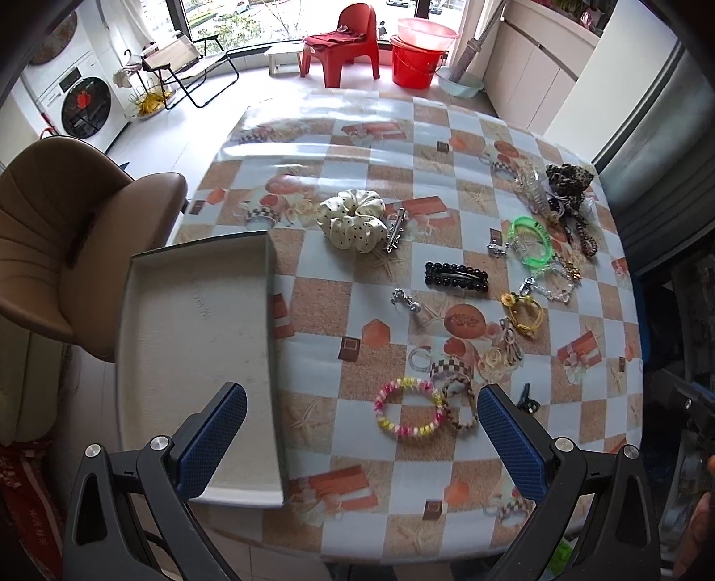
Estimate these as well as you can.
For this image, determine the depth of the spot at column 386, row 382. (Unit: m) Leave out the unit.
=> 0.280
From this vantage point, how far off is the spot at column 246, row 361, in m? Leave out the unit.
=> 0.275
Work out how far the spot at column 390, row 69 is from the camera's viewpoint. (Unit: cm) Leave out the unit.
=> 139.3
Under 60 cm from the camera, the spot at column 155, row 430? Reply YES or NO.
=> YES.
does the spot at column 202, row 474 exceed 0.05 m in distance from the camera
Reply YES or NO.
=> YES.
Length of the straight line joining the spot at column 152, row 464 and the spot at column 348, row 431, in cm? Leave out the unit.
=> 22.9
